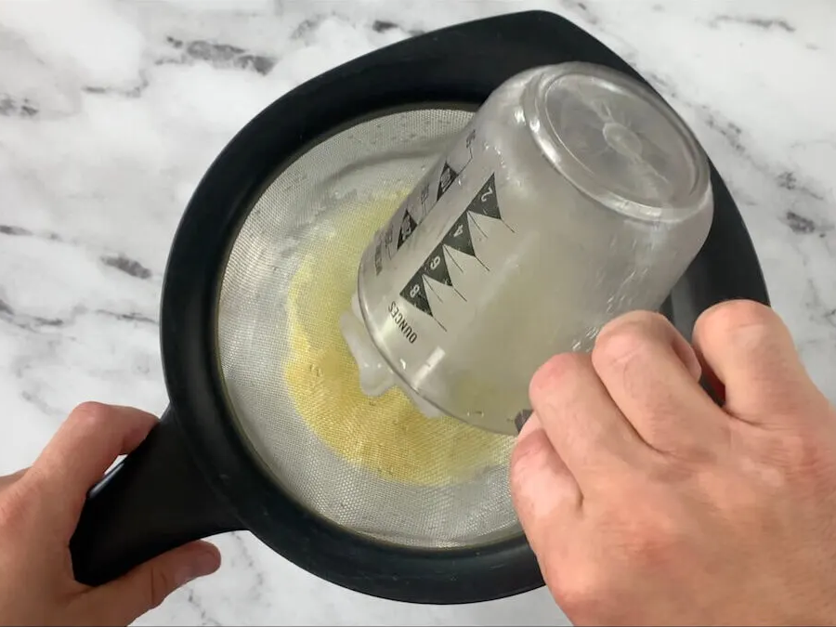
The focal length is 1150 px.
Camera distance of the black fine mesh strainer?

~0.435 m

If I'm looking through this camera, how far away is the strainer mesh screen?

~0.434 m

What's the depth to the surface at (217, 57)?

~0.497 m

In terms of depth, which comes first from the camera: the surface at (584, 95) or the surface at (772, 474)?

The surface at (772, 474)

